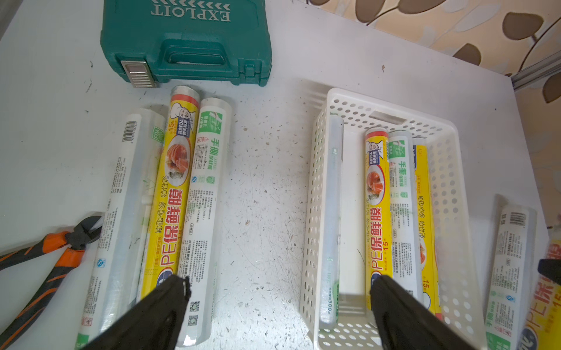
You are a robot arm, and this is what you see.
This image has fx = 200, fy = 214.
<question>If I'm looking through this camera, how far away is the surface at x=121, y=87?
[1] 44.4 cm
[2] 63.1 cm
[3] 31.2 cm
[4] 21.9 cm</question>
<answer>3</answer>
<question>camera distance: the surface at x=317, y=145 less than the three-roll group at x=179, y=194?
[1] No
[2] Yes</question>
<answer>1</answer>
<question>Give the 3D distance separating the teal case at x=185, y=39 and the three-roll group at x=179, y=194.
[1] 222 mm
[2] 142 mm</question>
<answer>1</answer>
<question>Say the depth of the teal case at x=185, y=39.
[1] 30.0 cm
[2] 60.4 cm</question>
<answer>1</answer>
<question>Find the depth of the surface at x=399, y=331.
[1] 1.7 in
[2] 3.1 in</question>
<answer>2</answer>
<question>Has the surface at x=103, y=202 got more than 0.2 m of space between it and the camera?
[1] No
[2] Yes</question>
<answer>2</answer>
